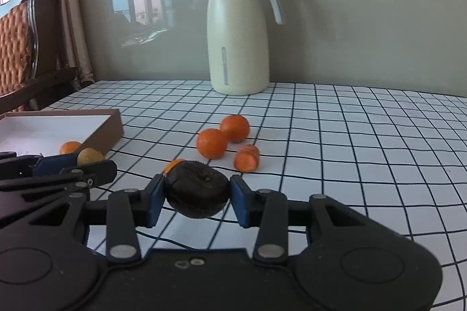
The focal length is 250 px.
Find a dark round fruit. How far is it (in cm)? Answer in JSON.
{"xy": [197, 190], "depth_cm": 12.2}
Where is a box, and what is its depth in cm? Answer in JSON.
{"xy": [34, 132], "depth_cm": 44.5}
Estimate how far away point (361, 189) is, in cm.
22.5
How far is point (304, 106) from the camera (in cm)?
44.3
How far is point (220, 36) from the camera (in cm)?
49.1
